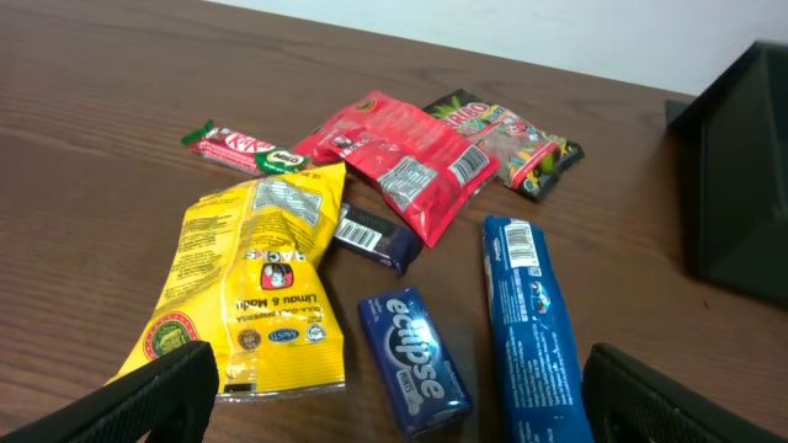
The distance between the camera and the small dark wrapper seen at [367, 234] comes out to 0.280 m.
Among the red packet seen at [427, 167] and the small blue packet seen at [537, 363], the end effector's fingertips are closer to the small blue packet.
Laterally, the yellow bag seen at [241, 300] lies away from the gripper tips by 0.078 m to the left.
In the pointing direction, the distance still to close between the jaws and the yellow bag seen at [241, 300] is 0.093 m.
For alignment with the small dark wrapper seen at [367, 234], the direction of travel is left.
